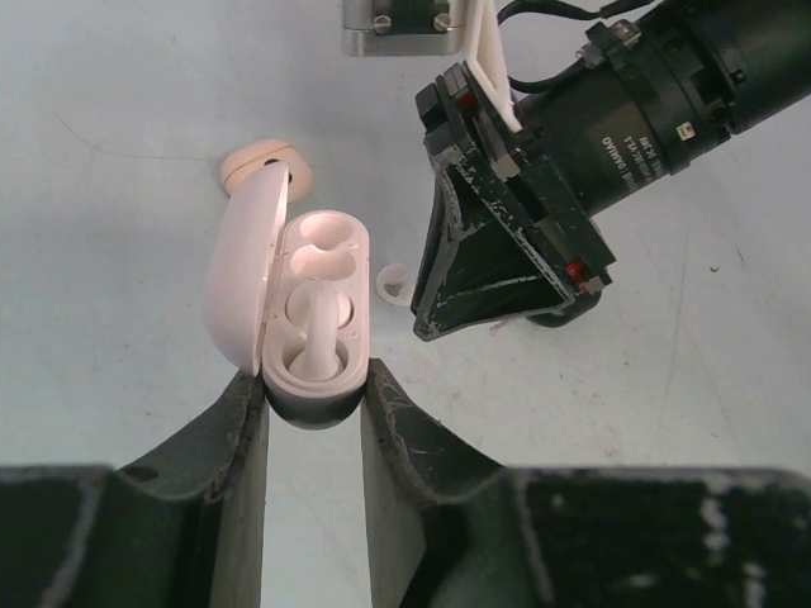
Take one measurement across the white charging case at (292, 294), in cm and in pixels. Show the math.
Physical size ≈ 3.9 cm
Opposite edges: (205, 293), (368, 296)
Size in pixels = √((368 - 205)² + (296 - 293)²) = 163 px
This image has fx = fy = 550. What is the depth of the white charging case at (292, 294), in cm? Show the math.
Distance from the camera = focal length × physical size / size in pixels = 550 × 3.9 / 163 = 13.2 cm
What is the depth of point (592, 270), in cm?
22.1
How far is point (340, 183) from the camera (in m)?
0.367
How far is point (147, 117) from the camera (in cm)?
34.3
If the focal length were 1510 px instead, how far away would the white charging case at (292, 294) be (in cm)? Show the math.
Distance from the camera = focal length × physical size / size in pixels = 1510 × 3.9 / 163 = 36.1 cm
